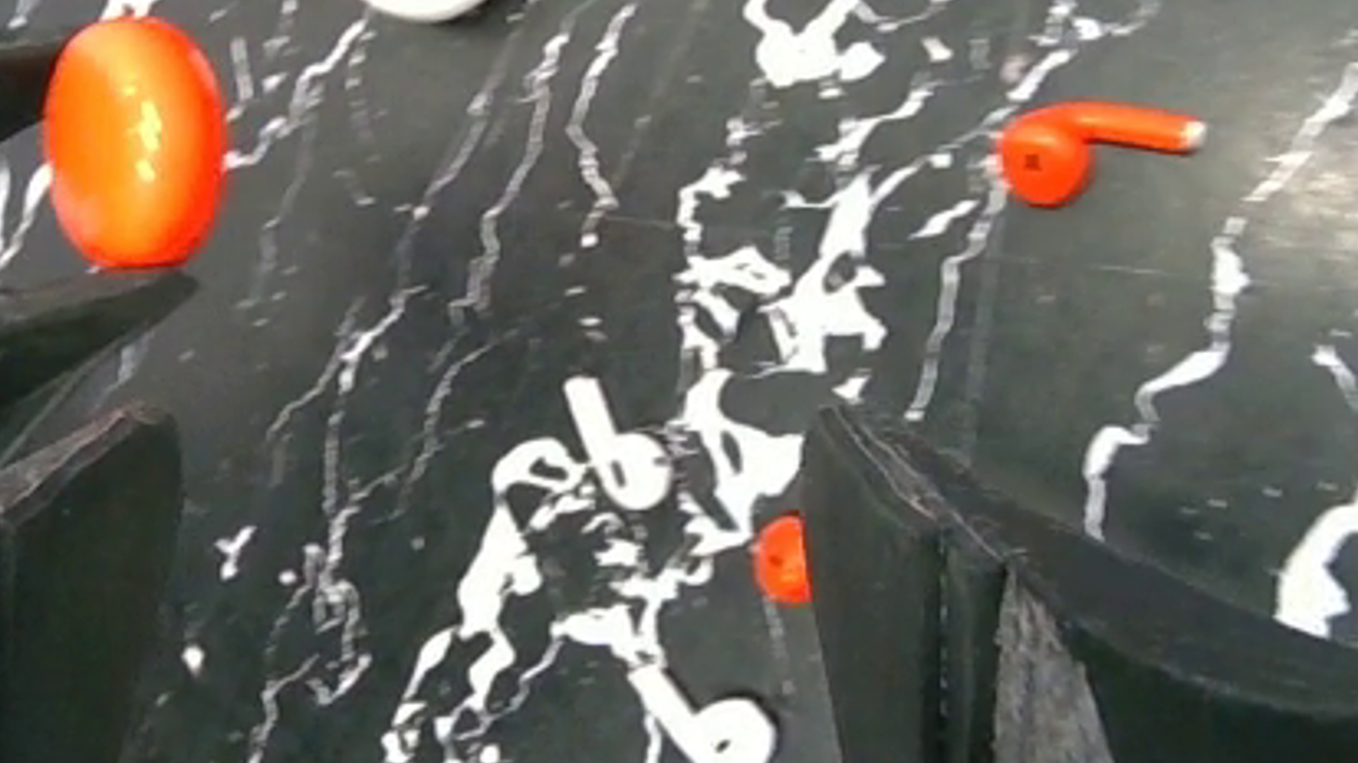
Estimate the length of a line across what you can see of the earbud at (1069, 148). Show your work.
Actual span: about 2.7 cm
Edges: (1004, 176), (1159, 112)
Apparent span = sqrt((1159 - 1004)^2 + (176 - 112)^2) = 168 px
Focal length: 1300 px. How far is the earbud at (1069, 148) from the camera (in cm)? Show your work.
Distance from the camera = focal length * actual span / apparent span = 1300 * 2.7 / 168 = 20.9 cm
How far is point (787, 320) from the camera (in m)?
0.260
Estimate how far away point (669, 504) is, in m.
0.273
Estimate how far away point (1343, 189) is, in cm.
20.9
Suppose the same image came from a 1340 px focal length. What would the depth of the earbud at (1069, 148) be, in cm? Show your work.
Distance from the camera = focal length * actual span / apparent span = 1340 * 2.7 / 168 = 21.5 cm
